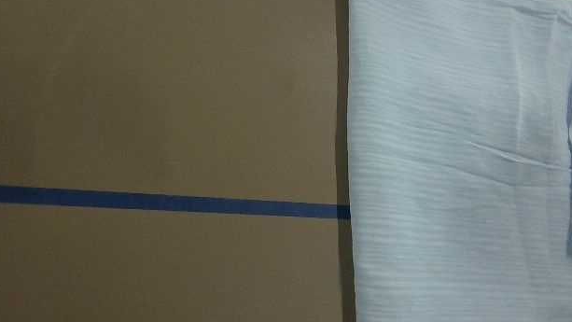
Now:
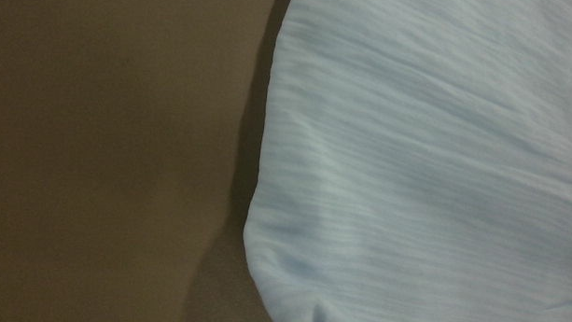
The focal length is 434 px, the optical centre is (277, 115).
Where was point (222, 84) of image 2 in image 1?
out of view
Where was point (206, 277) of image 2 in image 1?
out of view
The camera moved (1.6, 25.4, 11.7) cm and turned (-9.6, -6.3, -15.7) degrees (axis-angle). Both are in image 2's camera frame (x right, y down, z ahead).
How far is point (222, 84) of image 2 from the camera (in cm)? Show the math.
In image 1: out of view, so can't triangulate
Estimated depth ≈ 17.9 cm
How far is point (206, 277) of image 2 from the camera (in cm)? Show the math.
In image 1: out of view, so can't triangulate
Estimated depth ≈ 17.9 cm
